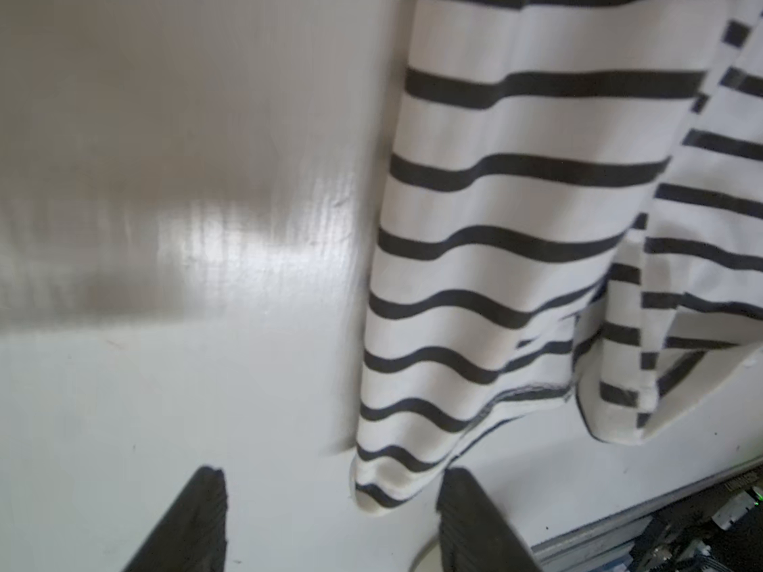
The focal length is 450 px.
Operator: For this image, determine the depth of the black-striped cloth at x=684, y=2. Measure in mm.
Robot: Roughly 92 mm from the viewpoint.
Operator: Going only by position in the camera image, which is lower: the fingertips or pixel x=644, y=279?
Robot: In the camera image, the fingertips appear lower than pixel x=644, y=279.
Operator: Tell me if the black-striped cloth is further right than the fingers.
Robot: Yes
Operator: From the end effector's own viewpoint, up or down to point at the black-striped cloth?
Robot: It has to go up to point at the black-striped cloth.
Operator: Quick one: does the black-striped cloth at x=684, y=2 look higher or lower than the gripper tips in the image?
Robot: The black-striped cloth at x=684, y=2 is higher in the image.
